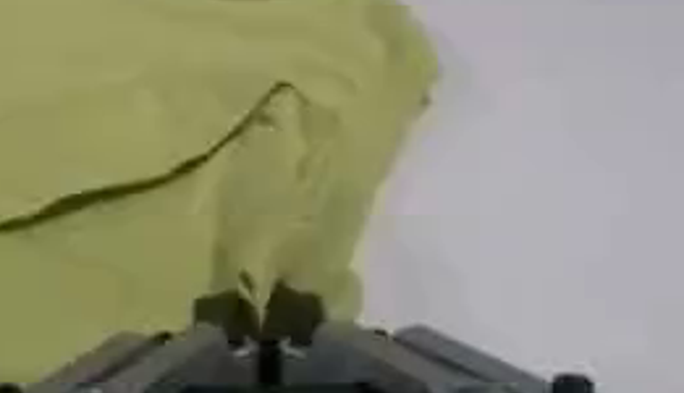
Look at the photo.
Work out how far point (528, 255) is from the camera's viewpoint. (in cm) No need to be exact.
The camera is 27 centimetres from point (528, 255).
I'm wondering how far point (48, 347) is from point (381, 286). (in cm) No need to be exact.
Straight line: 9 centimetres.
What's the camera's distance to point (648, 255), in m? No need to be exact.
Roughly 0.27 metres.
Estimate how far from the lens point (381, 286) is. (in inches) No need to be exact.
Estimated at 10 inches.
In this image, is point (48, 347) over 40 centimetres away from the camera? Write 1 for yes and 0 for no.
0
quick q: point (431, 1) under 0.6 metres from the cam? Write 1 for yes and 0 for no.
1
